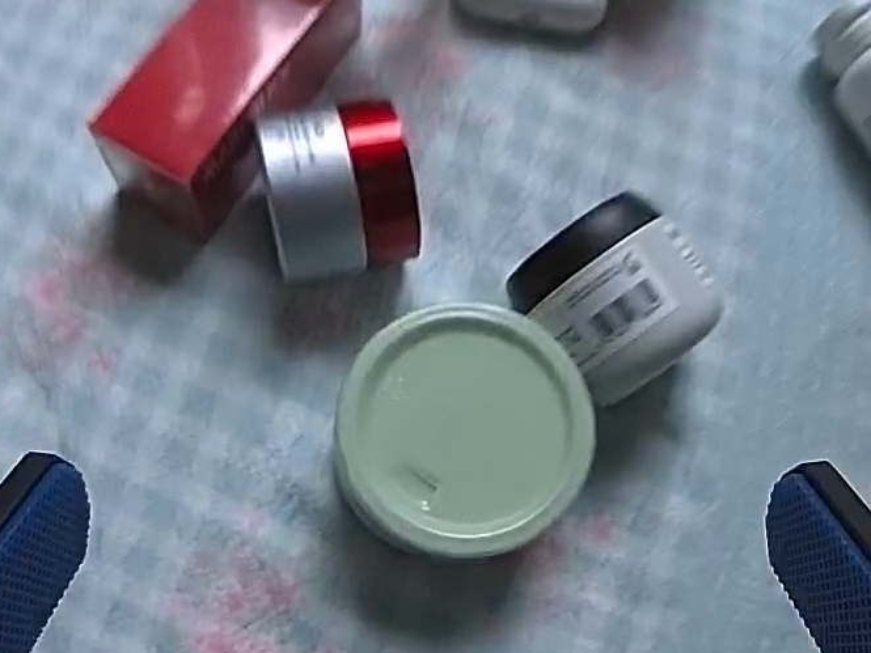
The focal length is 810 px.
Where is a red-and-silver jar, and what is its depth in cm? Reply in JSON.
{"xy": [337, 191], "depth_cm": 21.8}
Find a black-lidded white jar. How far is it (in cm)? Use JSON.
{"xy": [618, 287], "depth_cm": 21.1}
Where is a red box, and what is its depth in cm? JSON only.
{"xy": [229, 84], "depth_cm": 23.2}
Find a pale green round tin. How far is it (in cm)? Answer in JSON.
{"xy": [465, 431], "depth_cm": 20.6}
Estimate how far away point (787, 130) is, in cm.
28.2
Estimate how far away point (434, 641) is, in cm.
20.5
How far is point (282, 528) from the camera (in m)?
0.216
